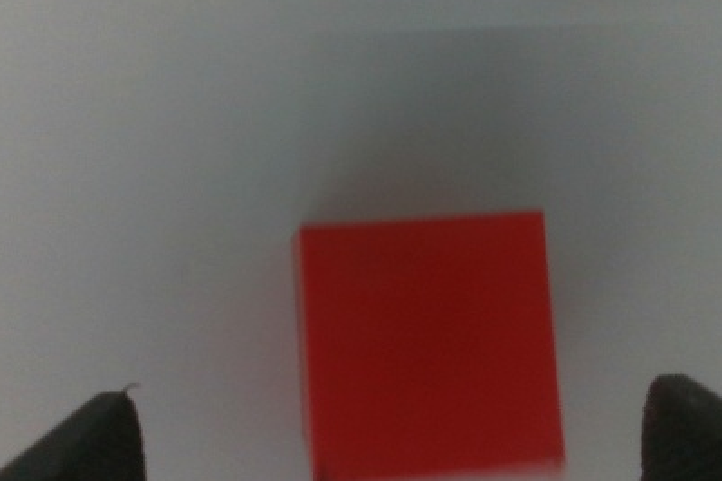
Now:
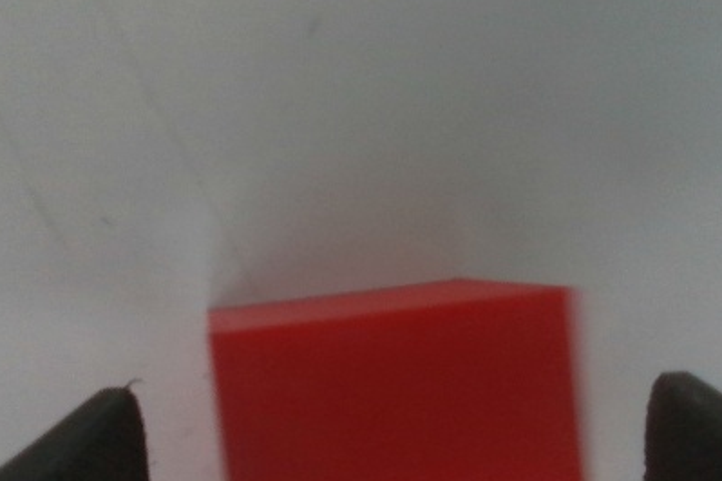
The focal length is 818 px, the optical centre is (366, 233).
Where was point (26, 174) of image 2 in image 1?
out of view
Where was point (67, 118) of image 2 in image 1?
out of view
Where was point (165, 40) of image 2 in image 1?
out of view
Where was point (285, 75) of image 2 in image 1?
out of view
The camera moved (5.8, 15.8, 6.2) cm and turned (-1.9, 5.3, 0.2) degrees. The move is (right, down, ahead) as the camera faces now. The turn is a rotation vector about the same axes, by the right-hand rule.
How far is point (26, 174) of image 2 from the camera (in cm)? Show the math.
Same point in image 1: out of view, so can't triangulate
Depth by eye ~ 14.7 cm
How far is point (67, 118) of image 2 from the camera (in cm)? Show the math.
Same point in image 1: out of view, so can't triangulate
Depth by eye ~ 14.9 cm
